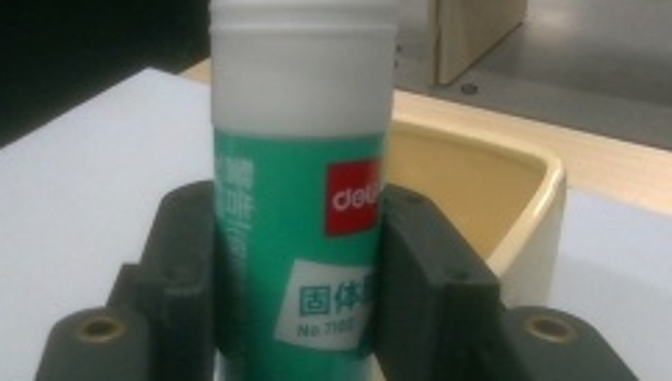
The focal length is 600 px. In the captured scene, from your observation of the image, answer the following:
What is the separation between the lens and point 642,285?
32.0 centimetres

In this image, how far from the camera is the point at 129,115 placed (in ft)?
1.647

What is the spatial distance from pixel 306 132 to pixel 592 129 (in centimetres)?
168.1

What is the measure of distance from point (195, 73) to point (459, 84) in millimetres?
1368

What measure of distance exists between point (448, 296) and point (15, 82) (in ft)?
3.184

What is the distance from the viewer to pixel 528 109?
172.4cm

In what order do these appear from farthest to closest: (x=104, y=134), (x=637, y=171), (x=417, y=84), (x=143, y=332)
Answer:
(x=417, y=84) → (x=104, y=134) → (x=637, y=171) → (x=143, y=332)

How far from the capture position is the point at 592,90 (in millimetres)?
1789

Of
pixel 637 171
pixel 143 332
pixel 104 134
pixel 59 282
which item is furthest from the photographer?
pixel 104 134

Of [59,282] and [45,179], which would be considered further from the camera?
[45,179]

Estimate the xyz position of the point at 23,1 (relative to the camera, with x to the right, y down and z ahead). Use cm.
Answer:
(-48.0, -29.2, 86.2)

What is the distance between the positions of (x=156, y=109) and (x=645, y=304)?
379 millimetres

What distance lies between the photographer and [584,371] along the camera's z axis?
0.222 ft

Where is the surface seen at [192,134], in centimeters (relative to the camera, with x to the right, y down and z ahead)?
(-11.4, -4.4, 46.8)

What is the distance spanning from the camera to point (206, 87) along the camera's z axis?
53.2 cm

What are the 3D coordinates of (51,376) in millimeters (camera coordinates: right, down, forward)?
(-29, 19, 58)

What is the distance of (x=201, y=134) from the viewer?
0.467 meters

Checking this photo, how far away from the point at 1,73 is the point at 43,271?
2.119 feet

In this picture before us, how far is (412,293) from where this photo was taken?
81mm

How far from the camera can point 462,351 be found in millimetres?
77

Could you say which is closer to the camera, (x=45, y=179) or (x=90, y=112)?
(x=45, y=179)

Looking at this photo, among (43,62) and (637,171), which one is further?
(43,62)
